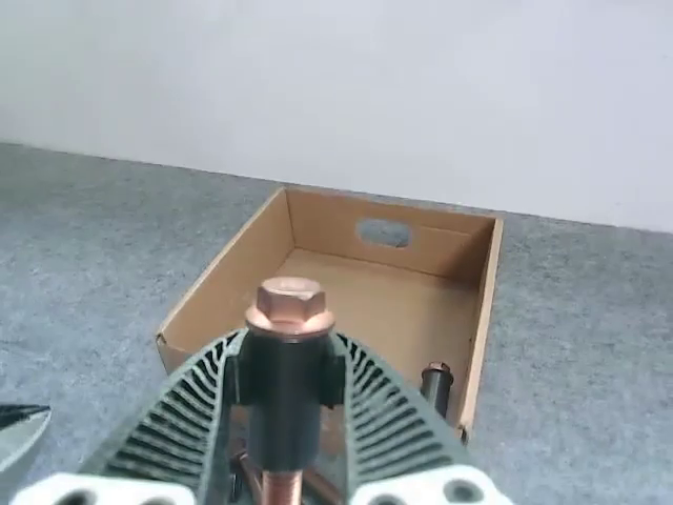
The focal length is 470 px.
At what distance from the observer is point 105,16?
51.6 cm

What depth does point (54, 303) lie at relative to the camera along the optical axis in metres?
0.43

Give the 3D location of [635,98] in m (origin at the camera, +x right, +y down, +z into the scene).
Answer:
(0.241, -0.129, 0.395)

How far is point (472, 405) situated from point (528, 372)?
0.399 ft

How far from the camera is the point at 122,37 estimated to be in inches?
20.64

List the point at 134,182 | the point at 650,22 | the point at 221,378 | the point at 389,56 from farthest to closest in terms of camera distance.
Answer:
the point at 134,182, the point at 389,56, the point at 650,22, the point at 221,378

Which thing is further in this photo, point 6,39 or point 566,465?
point 6,39

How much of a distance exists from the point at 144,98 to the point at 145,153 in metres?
0.08

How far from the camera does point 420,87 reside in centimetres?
44.8

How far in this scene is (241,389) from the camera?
0.11 metres

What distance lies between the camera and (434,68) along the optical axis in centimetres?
43.4

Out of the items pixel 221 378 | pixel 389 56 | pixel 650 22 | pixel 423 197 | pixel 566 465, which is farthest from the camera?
pixel 423 197

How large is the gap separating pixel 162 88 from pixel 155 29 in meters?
0.06

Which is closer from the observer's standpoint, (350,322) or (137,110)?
(350,322)

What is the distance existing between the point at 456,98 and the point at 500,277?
170mm

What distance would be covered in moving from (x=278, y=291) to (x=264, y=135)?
0.46 meters

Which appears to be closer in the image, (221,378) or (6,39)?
(221,378)

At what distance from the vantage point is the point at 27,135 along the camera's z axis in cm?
66.7

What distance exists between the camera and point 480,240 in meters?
0.38

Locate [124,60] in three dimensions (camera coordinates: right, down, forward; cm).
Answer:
(-25.1, -21.9, 54.2)

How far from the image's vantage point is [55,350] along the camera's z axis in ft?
1.25

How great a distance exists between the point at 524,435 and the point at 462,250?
150 mm

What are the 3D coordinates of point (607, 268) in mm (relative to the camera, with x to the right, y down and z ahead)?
(235, 14, 428)
